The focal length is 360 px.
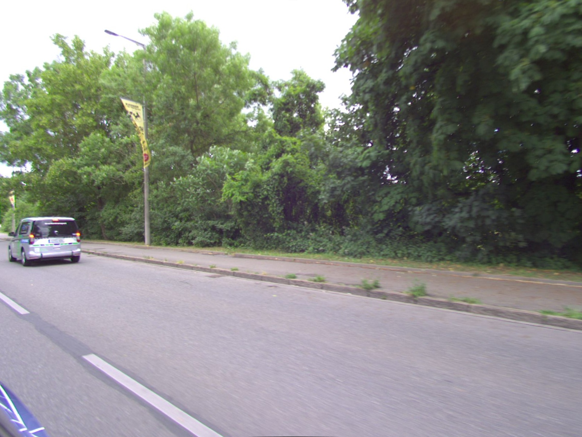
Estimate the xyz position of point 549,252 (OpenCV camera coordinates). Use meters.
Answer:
(7.55, 0.96, 10.50)

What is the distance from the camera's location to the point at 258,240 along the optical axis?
1562cm

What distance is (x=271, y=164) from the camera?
1698cm

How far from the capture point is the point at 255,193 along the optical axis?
1450 centimetres

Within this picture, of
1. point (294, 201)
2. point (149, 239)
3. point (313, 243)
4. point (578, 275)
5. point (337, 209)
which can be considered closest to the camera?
point (578, 275)

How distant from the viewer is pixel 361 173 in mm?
12287

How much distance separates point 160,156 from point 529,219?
19.0 metres

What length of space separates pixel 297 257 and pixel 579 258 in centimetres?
794

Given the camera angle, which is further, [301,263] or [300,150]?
[300,150]

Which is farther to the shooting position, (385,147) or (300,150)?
(300,150)

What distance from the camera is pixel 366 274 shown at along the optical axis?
869 centimetres

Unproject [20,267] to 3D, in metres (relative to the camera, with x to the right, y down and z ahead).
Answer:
(-9.15, 1.60, 12.36)

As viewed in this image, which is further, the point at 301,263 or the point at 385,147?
the point at 385,147

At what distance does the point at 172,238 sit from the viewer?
788 inches

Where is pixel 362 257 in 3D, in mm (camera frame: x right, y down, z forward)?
(2261, 1199, 11501)

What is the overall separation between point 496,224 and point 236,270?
6.76m

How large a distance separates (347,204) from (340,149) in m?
5.06

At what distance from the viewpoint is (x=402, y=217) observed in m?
15.1

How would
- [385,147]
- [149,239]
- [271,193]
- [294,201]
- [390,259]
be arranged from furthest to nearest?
[149,239]
[294,201]
[271,193]
[385,147]
[390,259]

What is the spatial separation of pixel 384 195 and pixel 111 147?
20.9m

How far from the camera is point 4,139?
2932 centimetres

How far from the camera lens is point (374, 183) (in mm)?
12112

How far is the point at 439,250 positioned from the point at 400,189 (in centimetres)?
220
